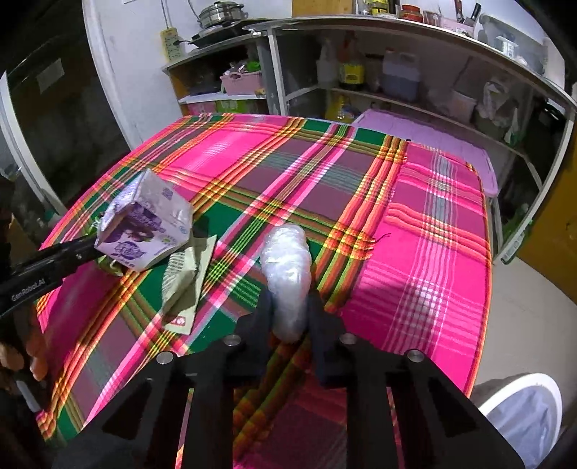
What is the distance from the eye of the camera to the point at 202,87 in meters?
0.92

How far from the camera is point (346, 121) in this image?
2.992 feet

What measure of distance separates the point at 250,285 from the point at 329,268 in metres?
0.05

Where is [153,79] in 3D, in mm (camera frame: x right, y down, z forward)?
(-739, -896, 803)

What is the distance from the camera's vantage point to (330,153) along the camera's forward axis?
23.0 cm

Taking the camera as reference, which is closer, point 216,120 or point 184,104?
point 216,120

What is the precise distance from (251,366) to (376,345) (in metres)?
0.07

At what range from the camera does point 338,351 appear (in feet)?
0.24

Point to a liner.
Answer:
(519, 415)

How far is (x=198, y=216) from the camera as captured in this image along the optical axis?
7.60 inches

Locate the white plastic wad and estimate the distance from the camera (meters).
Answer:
(286, 274), 0.118 meters

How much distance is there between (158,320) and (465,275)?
224 mm

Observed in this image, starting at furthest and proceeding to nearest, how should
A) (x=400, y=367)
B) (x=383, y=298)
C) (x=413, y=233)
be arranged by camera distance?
(x=413, y=233), (x=383, y=298), (x=400, y=367)

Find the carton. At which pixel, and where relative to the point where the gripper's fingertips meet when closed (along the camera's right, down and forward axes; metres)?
[144, 227], offset (-0.099, -0.047, 0.000)

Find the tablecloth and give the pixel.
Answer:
(426,231)

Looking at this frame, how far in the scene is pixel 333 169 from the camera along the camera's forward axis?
0.21 metres

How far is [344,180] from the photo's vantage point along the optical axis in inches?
7.77

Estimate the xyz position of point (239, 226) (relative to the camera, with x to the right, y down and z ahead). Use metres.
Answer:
(-0.039, -0.013, 0.178)

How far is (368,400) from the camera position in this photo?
1.88 inches

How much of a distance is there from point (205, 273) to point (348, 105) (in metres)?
1.07

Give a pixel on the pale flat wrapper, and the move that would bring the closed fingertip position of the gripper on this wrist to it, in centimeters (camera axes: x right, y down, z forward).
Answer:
(184, 281), offset (-7.1, -1.0, 0.9)

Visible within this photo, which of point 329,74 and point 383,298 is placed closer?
point 383,298
